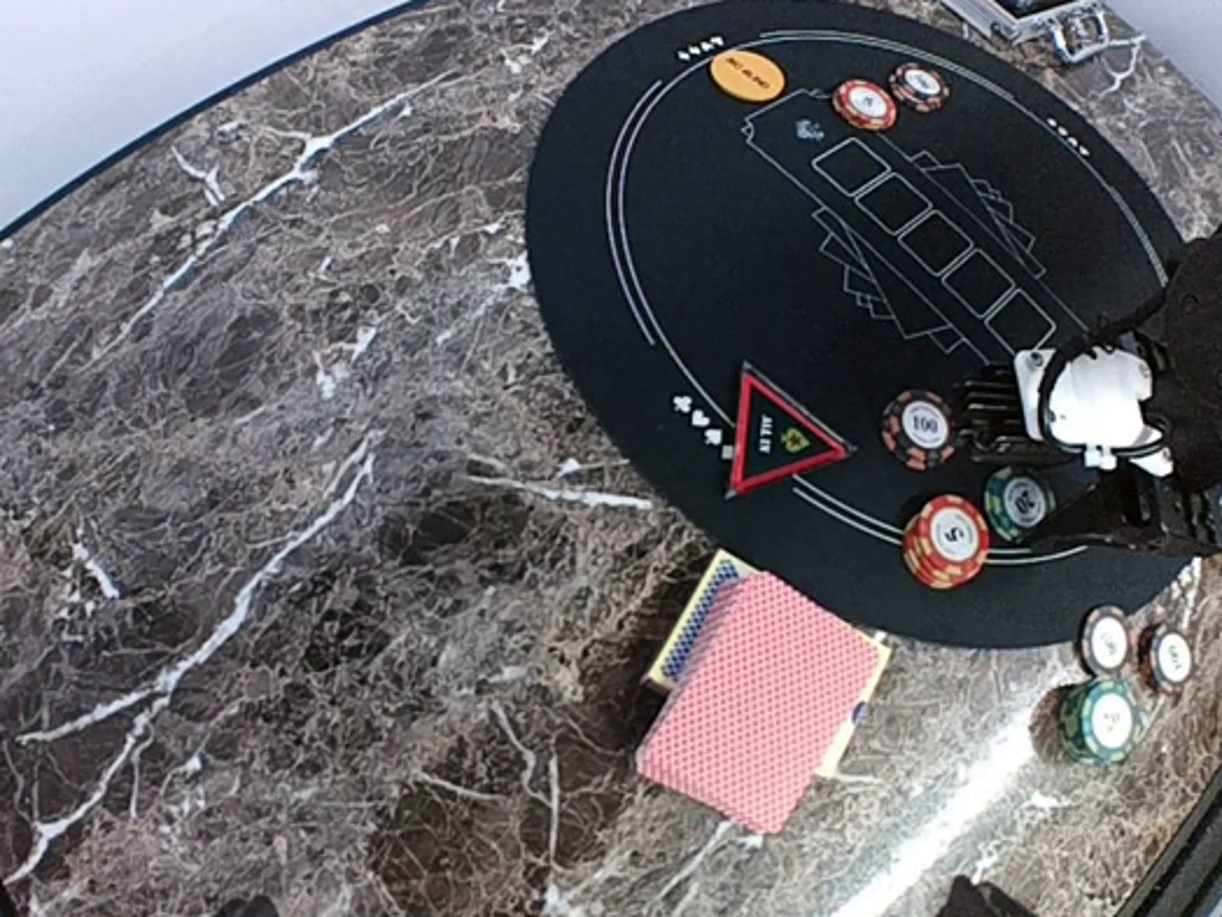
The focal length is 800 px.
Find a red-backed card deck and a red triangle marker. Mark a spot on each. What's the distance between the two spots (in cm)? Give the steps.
Red-backed card deck: pixel (780, 670), depth ≈ 31.0 cm
Red triangle marker: pixel (784, 439), depth ≈ 37.9 cm
Gap across the image ≈ 10.1 cm
Depth gap = 37.9 - 31.0 = 6.9 cm
Total distance = √(gap across the image² + depth gap²) = √(10.1² + 6.9²) = 12.2 cm
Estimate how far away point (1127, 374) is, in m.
0.27
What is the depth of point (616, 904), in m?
0.31
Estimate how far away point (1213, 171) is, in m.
0.51
